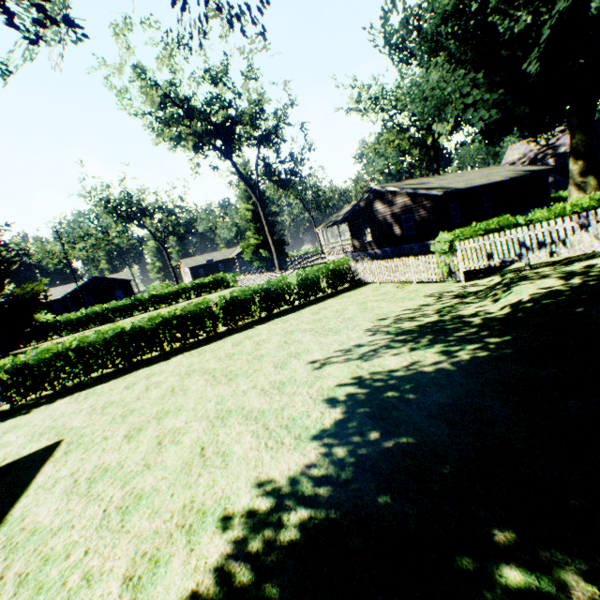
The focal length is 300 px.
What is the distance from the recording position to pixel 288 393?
7.11 metres

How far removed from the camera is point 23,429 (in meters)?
8.90

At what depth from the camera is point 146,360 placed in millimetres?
13367

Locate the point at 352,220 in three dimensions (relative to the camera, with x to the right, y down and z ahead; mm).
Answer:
(5476, -8190, 31016)

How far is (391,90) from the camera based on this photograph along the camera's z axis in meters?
45.2

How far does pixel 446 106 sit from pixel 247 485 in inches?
1189

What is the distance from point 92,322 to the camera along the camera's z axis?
32969 millimetres

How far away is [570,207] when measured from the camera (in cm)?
1672

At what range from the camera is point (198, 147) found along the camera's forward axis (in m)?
27.4

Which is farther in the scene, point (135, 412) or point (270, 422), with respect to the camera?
point (135, 412)

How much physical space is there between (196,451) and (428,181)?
1150 inches

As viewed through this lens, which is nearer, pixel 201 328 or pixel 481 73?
pixel 201 328

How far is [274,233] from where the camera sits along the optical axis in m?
42.3

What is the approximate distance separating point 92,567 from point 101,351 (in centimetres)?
1027

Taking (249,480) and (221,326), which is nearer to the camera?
(249,480)

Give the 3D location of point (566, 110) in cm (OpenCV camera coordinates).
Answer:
(2273, -1618, 2556)

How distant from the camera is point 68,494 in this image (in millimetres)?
5383

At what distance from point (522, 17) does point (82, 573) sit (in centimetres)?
2416

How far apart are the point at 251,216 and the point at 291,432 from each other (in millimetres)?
38512

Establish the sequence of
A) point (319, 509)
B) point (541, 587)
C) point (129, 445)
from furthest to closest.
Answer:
point (129, 445) → point (319, 509) → point (541, 587)

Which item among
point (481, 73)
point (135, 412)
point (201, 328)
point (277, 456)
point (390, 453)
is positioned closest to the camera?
point (390, 453)

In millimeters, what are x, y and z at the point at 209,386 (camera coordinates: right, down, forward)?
(-2613, 2504, 8664)

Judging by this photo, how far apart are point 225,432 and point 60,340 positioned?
3102 centimetres
